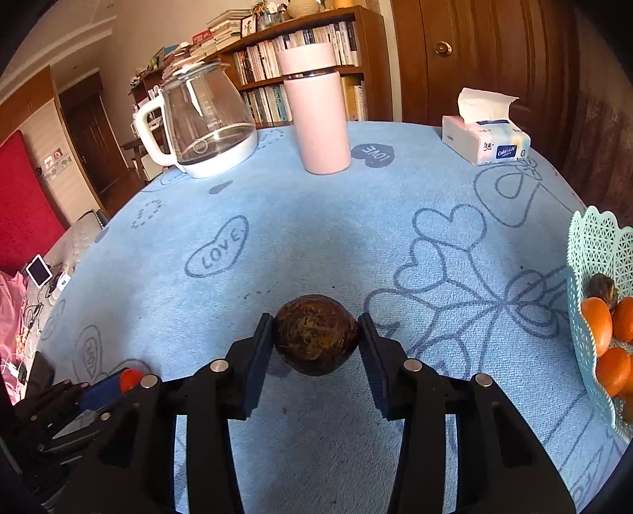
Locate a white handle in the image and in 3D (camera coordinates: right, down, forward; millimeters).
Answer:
(146, 140), at (-295, -210, 315)

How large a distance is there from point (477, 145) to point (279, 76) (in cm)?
107.7

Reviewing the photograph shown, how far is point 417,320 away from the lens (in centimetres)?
14.5

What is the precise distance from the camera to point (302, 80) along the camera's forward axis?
0.665ft

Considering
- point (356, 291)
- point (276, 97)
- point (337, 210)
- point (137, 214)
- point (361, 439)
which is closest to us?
point (361, 439)

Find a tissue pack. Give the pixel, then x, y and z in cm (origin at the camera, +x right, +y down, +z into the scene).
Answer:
[486,138], at (22.5, -15.7, 22.9)

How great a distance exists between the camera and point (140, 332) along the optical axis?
0.170 metres

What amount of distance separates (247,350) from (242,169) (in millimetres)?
309

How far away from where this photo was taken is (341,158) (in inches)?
10.94

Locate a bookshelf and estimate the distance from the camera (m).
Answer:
(374, 66), 0.699 m

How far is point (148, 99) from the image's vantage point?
1.637 meters

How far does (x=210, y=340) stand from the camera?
0.160m

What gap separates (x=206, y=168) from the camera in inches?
13.28

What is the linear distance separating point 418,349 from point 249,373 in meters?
0.104

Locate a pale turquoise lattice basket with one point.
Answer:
(593, 245)

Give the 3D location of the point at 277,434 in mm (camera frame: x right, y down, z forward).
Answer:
(-21, 100, 111)

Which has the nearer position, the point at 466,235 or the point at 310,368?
the point at 310,368

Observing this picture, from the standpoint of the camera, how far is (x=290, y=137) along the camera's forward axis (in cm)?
39.1

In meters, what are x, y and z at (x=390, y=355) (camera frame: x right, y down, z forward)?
(0.029, 0.037, 0.084)

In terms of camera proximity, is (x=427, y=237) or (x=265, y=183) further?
(x=265, y=183)

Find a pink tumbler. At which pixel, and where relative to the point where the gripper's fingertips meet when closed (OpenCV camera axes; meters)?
[320, 115], offset (0.006, -0.194, 0.104)

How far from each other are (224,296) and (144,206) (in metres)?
0.270
